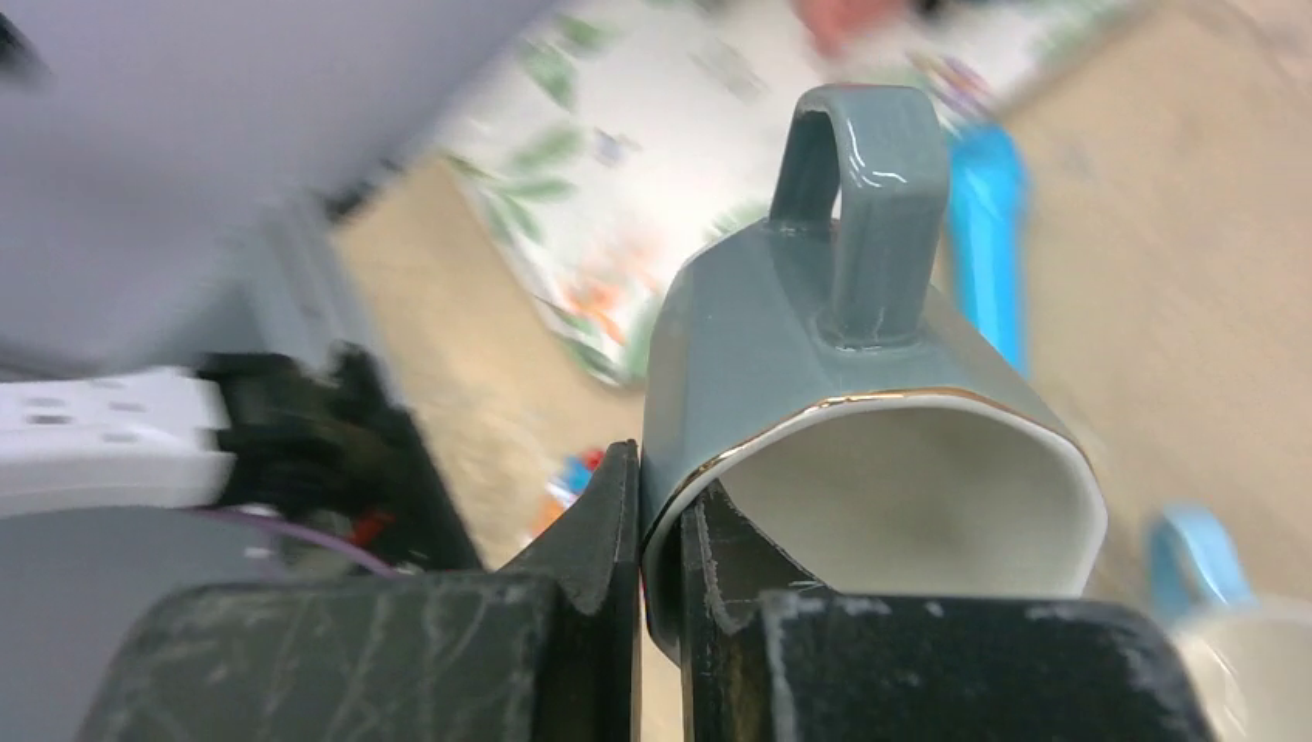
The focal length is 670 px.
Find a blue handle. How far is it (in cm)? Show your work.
Position in the image: (1195, 571)
Edges: (1177, 506), (1204, 605)
Span in pixels = sqrt((1204 - 1177)**2 + (605 - 506)**2) = 103 px
True span ~ 3.7 cm
Depth = focal length * true span / span in pixels = 670 * 3.7 / 103 = 24.1 cm
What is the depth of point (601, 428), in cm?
45.4
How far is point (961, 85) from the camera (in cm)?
43.1
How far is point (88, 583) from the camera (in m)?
0.534
